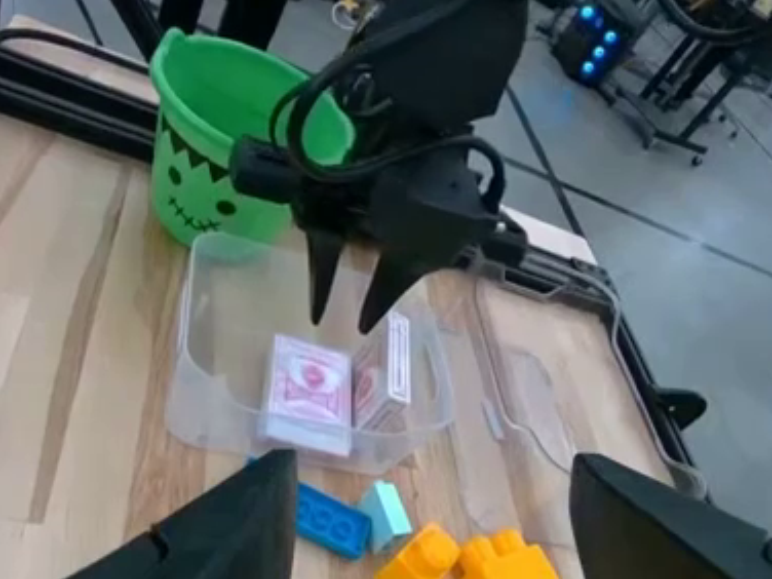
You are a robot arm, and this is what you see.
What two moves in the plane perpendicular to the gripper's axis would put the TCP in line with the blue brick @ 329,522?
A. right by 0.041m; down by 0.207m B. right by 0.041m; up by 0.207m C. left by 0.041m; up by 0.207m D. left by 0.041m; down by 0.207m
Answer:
D
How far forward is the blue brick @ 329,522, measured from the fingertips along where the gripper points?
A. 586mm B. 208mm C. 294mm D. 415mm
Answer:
C
